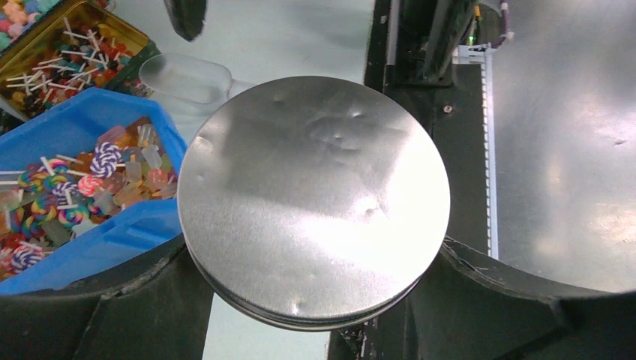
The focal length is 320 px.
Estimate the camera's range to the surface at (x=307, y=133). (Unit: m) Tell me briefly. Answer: Roughly 0.102 m from the viewpoint.
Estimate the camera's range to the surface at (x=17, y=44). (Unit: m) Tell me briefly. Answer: Roughly 0.433 m from the viewpoint.
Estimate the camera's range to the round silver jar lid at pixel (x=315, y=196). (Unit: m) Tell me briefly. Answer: Roughly 0.093 m from the viewpoint.
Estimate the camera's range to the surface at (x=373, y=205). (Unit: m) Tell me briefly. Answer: Roughly 0.093 m from the viewpoint.
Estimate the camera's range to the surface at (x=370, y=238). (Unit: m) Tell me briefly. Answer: Roughly 0.089 m from the viewpoint.
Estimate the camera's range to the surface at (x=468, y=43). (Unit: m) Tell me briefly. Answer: Roughly 0.419 m from the viewpoint.
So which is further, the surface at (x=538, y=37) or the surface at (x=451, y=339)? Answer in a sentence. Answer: The surface at (x=538, y=37) is the more distant one.
